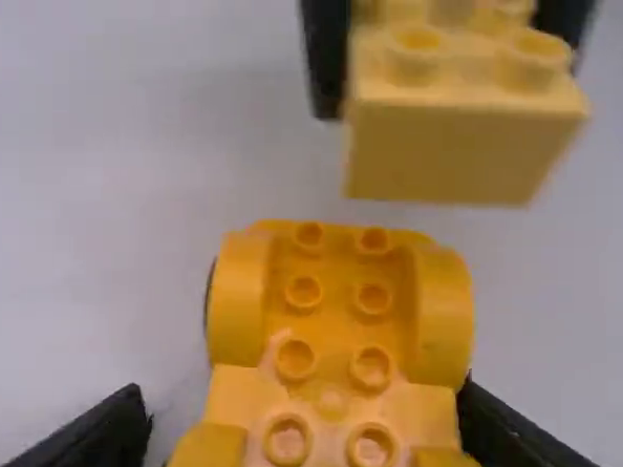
The gripper's vertical error to the yellow block near (x=466, y=105), expressed in its own frame, is 7 cm up.
With respect to the fingers, the yellow block near (x=466, y=105) is located on the right.
The yellow block near (x=466, y=105) appears at a camera distance of 5 cm.
